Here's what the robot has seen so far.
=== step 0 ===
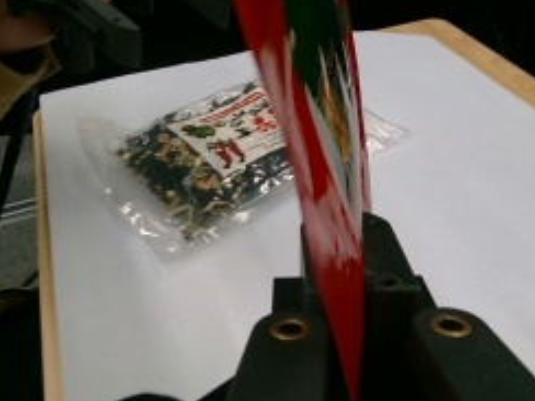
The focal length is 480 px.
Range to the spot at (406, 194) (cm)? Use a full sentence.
The spot at (406, 194) appears at a camera distance of 42.3 centimeters.

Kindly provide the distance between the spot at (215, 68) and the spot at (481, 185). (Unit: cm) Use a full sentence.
Taking depth into account, the spot at (215, 68) and the spot at (481, 185) are 35.1 centimeters apart.

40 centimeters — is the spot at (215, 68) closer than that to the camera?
No.

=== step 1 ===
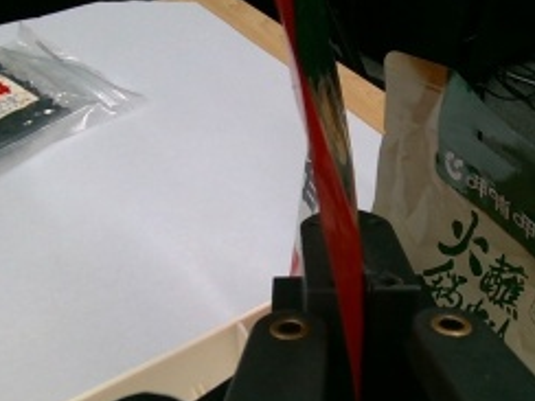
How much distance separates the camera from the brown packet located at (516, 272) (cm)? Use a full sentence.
From the viewpoint of this photo, the brown packet located at (516, 272) is 16.9 centimeters away.

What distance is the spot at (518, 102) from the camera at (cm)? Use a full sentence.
The range from the camera to the spot at (518, 102) is 169.0 centimeters.

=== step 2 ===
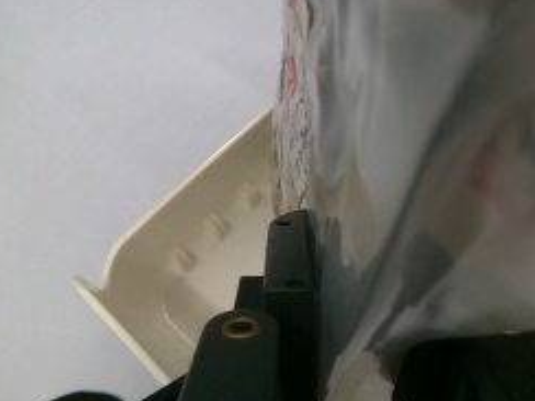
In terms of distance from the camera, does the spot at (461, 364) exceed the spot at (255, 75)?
No.

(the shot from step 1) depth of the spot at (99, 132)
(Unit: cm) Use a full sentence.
The camera sees the spot at (99, 132) at a depth of 43.8 centimeters.

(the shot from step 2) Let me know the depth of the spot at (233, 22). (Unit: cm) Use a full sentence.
The spot at (233, 22) lies at roughly 34.1 centimeters from the camera.

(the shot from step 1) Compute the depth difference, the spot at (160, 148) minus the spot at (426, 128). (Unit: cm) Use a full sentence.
Taking the spot at (426, 128) as the reference, the spot at (160, 148) is farther away by 23.2 centimeters.

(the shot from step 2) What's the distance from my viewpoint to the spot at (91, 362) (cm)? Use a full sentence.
Seen from the camera, the spot at (91, 362) lies at a depth of 23.9 centimeters.

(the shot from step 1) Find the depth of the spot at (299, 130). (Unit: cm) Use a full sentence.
From the look of it, the spot at (299, 130) is 43.6 centimeters from the camera.

